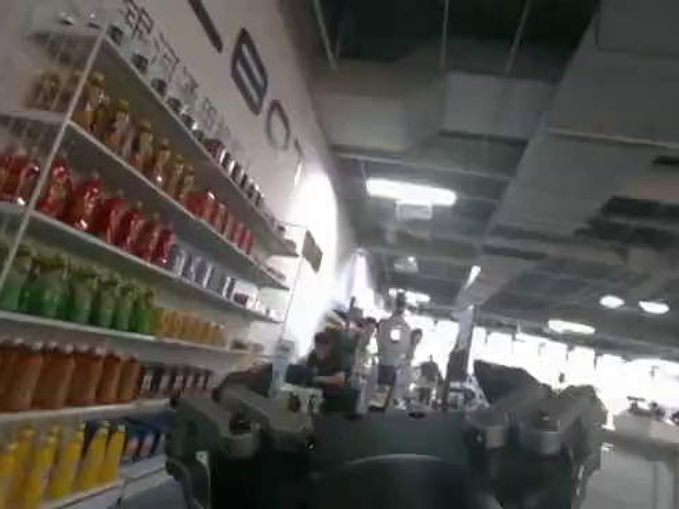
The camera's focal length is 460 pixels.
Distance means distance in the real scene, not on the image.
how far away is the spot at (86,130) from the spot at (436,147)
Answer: 15.5 ft.
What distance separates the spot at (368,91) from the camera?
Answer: 15.3 ft.
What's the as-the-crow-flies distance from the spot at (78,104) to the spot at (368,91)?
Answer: 11.4 ft.
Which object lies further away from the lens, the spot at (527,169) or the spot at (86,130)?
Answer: The spot at (527,169).
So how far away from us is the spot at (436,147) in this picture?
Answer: 18.8 ft.
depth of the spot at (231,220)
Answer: 9.5 ft.
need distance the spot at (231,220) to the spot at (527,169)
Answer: 10.8 ft.
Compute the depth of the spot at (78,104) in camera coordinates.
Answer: 5.2 ft.
